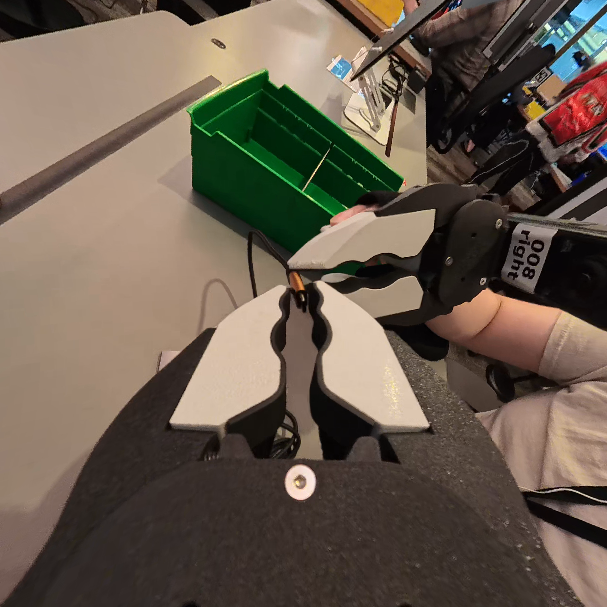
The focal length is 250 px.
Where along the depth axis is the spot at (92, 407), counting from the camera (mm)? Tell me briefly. The spot at (92, 407) is at a depth of 208 millimeters.
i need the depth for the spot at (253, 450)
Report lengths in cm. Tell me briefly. The distance between the lens and the spot at (253, 450) is 24.1 centimeters.
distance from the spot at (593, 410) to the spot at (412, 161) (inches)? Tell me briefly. The spot at (593, 410) and the spot at (412, 161) sit about 33.3 inches from each other.
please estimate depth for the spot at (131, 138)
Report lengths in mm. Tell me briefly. The depth of the spot at (131, 138) is 342 millimeters.
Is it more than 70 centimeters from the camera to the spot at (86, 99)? No
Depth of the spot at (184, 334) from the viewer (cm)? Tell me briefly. The distance between the lens and the spot at (184, 334) is 26.4 centimeters.
